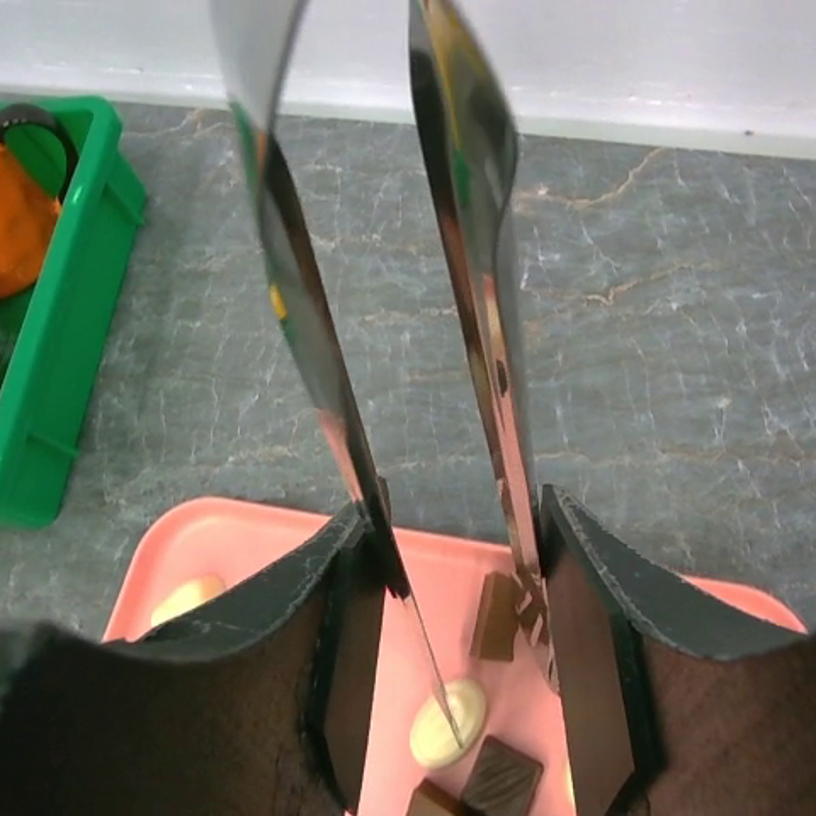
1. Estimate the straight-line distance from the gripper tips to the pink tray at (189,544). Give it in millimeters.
~223 mm
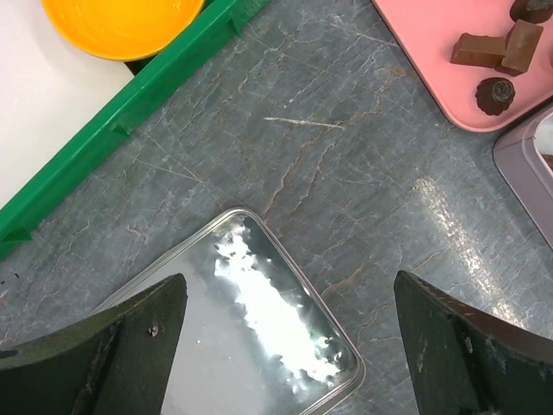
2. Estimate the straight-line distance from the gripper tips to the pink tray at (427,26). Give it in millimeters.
~266 mm
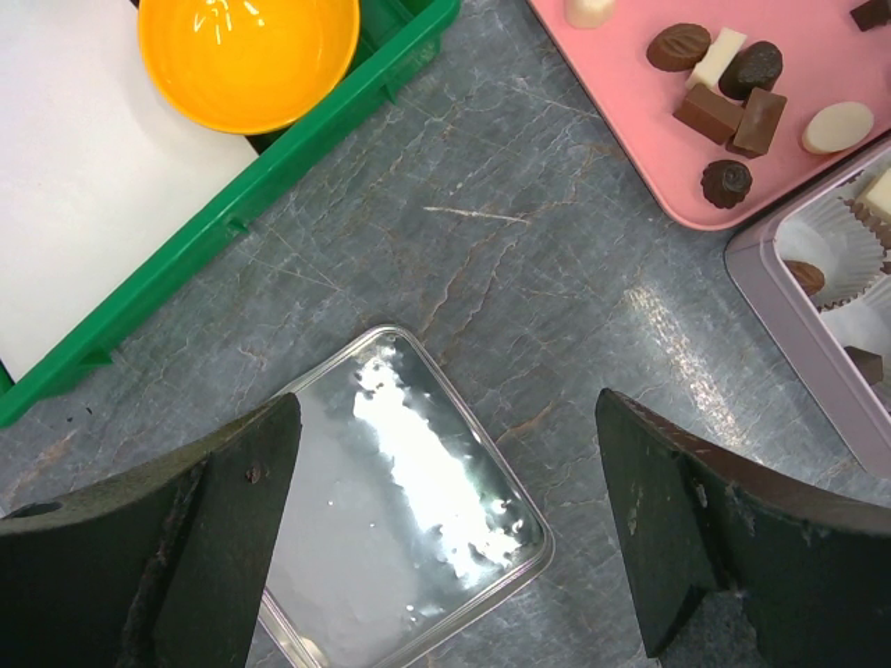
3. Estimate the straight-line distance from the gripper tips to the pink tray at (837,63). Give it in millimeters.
~352 mm
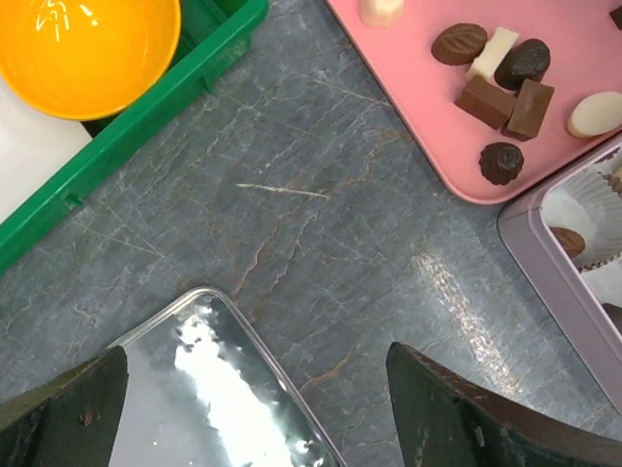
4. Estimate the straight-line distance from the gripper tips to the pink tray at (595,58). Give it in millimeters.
~352 mm
